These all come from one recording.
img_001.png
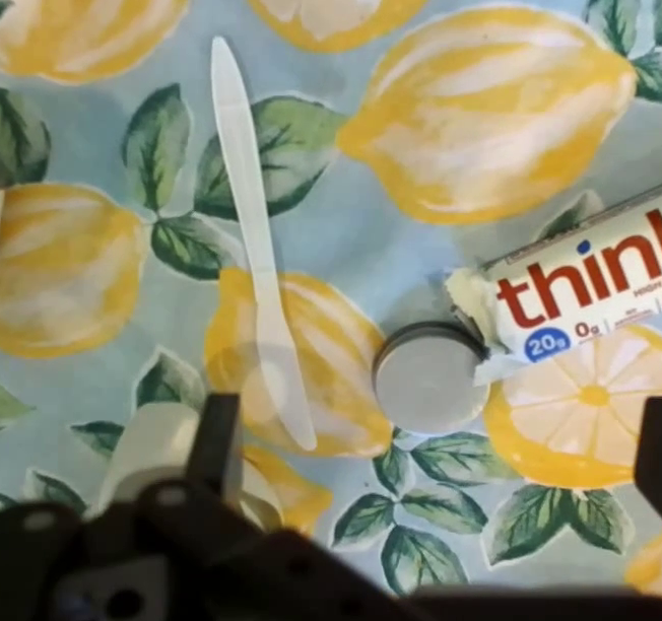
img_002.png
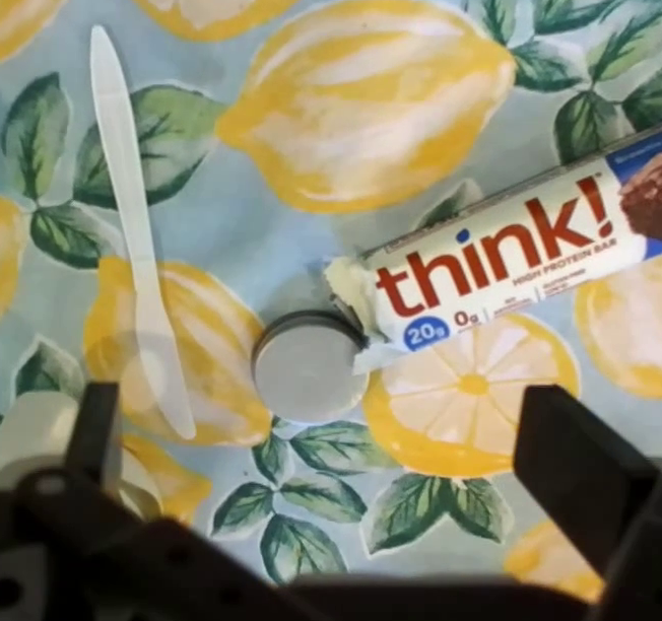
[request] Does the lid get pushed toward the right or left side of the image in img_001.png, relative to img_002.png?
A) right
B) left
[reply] A
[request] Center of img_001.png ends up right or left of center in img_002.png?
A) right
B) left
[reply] B
